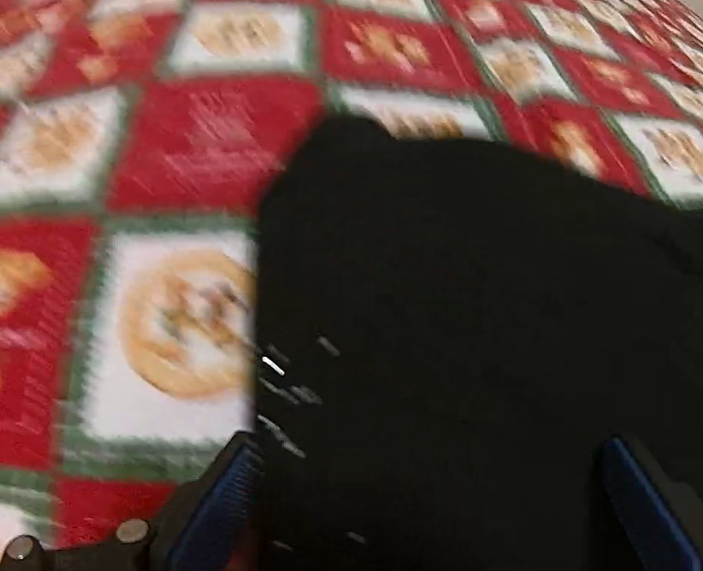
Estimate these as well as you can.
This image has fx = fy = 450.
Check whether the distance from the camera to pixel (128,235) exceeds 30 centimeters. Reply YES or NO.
NO.
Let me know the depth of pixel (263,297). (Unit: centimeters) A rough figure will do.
Estimated at 12 centimeters.
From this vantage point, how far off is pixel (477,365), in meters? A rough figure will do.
The camera is 0.11 meters from pixel (477,365).
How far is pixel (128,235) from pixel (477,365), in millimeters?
Best guess: 132 millimeters.
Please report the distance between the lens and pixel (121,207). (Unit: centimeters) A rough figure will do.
I'd say 16 centimeters.
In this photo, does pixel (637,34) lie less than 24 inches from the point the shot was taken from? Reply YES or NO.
YES.
